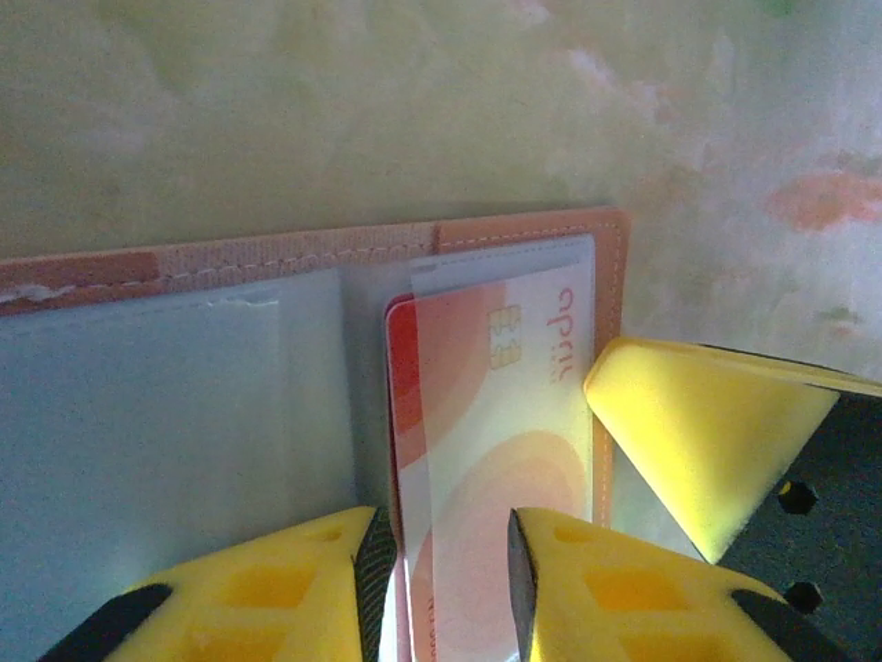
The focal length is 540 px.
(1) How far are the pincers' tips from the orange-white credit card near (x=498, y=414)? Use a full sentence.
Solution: The distance separating the orange-white credit card near (x=498, y=414) from the fingertips is 0.9 inches.
